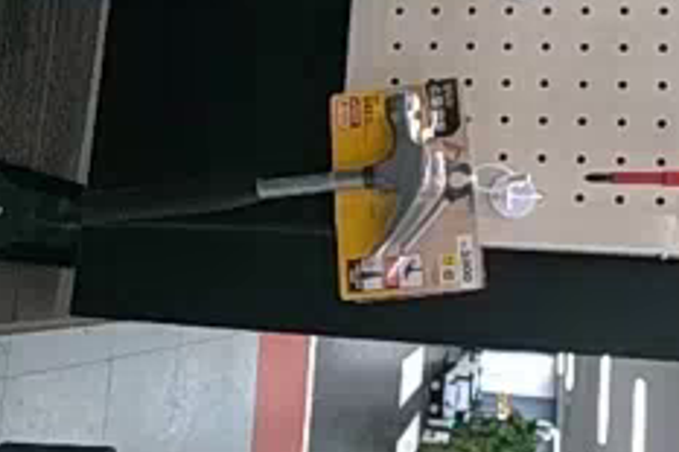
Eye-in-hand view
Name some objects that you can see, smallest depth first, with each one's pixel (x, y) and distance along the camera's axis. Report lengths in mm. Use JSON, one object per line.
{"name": "hammer", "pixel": [421, 176], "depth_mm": 393}
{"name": "white pegboard hook", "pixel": [508, 191], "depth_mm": 475}

